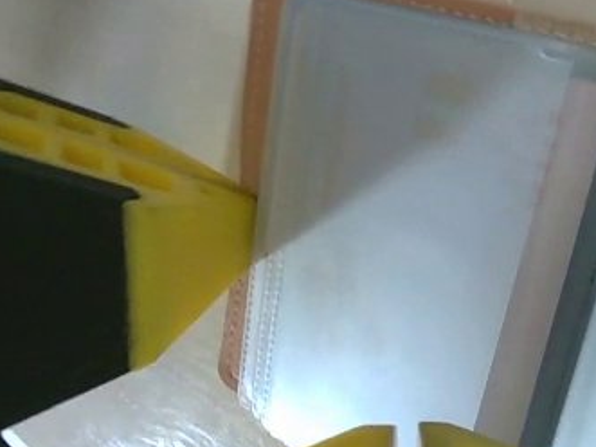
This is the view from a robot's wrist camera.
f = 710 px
(1) depth from camera for the spot at 213,159
Measure in mm. Tell me briefly.
Solution: About 172 mm.
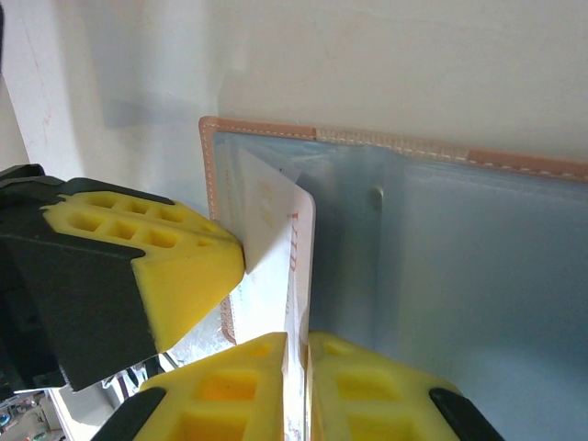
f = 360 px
(2) depth from camera for the spot at 347,324
Measure in mm. Tell me briefly.
Solution: About 113 mm.
